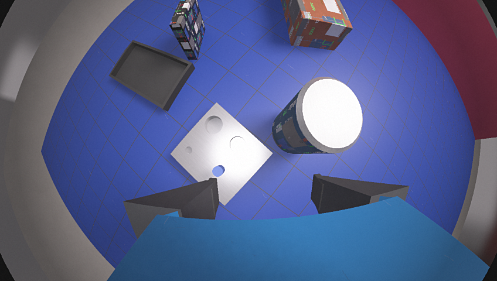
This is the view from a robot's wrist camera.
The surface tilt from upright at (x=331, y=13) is 90 degrees.
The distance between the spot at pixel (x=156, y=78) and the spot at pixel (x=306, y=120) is 24.6 centimetres.
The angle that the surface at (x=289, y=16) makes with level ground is 90 degrees.
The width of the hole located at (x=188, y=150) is 1.0 centimetres.
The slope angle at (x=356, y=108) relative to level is 0 degrees.
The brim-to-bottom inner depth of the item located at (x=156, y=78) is 1.4 centimetres.
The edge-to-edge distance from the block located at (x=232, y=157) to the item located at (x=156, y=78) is 5.7 centimetres.
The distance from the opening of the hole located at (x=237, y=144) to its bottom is 1.2 centimetres.
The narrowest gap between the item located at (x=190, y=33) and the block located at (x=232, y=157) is 9.2 centimetres.
